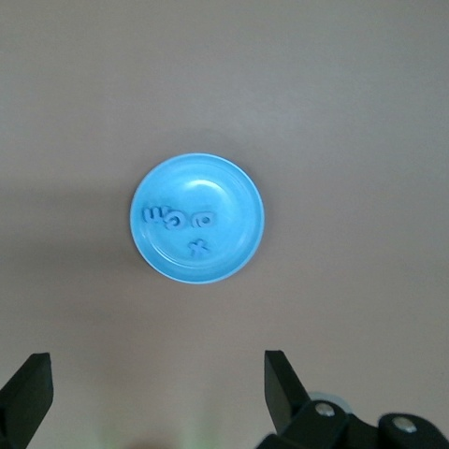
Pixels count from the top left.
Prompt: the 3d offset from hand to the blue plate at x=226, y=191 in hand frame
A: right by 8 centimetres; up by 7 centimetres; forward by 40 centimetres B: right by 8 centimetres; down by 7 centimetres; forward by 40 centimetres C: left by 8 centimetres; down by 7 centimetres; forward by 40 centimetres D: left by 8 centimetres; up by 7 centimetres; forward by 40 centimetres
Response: A

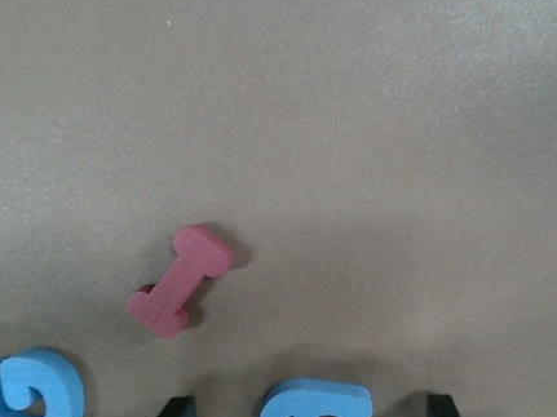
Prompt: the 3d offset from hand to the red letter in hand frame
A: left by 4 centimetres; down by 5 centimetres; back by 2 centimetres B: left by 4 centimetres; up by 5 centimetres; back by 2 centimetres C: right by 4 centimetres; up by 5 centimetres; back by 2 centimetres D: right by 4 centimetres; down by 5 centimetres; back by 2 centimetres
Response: B

